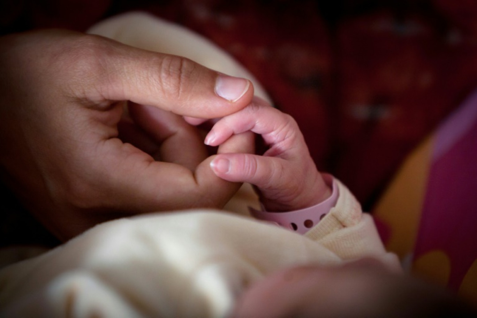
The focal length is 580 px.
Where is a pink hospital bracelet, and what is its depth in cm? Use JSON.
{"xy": [303, 214], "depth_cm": 24.8}
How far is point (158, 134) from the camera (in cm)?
24.5
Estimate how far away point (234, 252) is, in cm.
20.3
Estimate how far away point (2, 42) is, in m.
0.239
